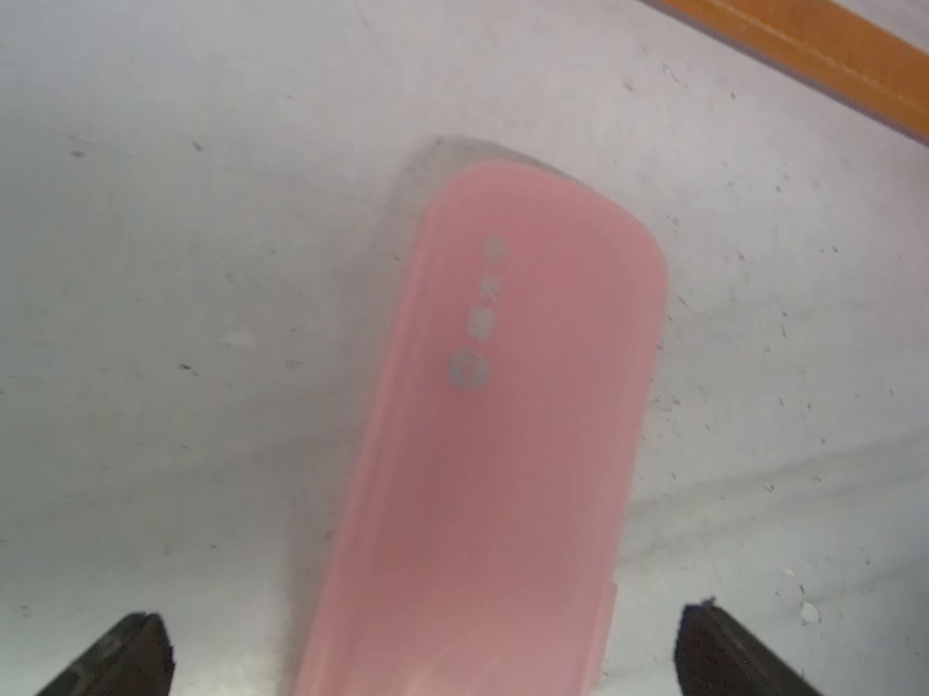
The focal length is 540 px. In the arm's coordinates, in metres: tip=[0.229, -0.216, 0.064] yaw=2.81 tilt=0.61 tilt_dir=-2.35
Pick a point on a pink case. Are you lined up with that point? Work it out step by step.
Pink case: pixel (458, 635)
Spot straight below the gripper: (349, 542)
Gap right in the picture ≈ 0.031 m
Gap up in the picture ≈ -0.025 m
Picture right, in the arm's axes = (cos(yaw), sin(yaw)) = (cos(2.81), sin(2.81)) = (-0.946, 0.326)
Picture up, in the arm's axes = (-sin(yaw), cos(yaw)) = (-0.326, -0.946)
Move = gap right × picture right + gap up × picture up = 0.031 × (-0.946, 0.326) + (-0.025) × (-0.326, -0.946) = (-0.021, 0.034) m
New position = tip + move = (0.229, -0.216) + (-0.021, 0.034) = (0.208, -0.182) m
Distance to move = √((-0.021)² + 0.034²) = 0.040 m
Lined up (within 0.02 m)? 0.040 ≥ 0.02, so no
